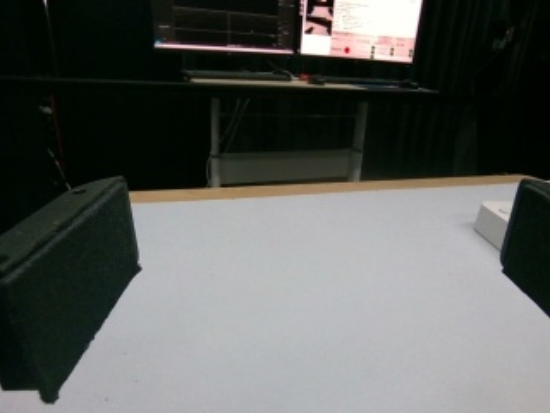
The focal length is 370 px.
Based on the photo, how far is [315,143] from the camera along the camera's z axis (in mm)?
2288

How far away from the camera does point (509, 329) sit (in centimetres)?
24.9

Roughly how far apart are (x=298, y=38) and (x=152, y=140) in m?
0.93

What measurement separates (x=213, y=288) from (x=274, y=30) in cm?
167.8

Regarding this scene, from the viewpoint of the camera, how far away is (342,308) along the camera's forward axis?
0.27 meters

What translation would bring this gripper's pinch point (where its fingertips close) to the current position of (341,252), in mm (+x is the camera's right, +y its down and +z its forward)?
(48, 41, 239)

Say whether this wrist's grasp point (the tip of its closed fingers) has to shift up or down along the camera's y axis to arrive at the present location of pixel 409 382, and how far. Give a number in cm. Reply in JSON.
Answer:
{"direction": "down", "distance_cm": 9.7}

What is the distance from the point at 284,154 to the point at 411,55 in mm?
833

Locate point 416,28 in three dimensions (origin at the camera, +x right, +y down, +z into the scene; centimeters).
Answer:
(71.9, -90.2, 185.0)

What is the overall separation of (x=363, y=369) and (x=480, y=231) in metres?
0.26

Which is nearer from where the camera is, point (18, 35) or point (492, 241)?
point (492, 241)

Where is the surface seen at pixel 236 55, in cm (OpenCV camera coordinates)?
(-17.4, -68.4, 170.4)

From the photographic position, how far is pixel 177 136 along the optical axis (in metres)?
2.05

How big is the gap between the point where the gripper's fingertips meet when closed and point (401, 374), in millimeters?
149

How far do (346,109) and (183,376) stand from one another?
2.17 meters

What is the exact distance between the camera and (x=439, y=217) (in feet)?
1.44

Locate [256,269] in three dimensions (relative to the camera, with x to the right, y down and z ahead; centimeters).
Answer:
(-1.5, 5.3, 31.7)

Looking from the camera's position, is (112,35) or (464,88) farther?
(464,88)

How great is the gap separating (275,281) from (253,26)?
1635mm

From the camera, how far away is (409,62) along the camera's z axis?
1908mm

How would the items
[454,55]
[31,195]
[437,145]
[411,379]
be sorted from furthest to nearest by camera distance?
[437,145] > [454,55] > [31,195] > [411,379]

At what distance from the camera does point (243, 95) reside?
1.15 meters

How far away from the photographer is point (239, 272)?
31.0cm

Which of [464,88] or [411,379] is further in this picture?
[464,88]

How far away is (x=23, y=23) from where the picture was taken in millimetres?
1234

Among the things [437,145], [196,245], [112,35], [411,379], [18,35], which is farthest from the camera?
[437,145]

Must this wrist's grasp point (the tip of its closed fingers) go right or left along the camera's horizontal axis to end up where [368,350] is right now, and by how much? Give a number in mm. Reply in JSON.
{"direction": "right", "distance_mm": 43}
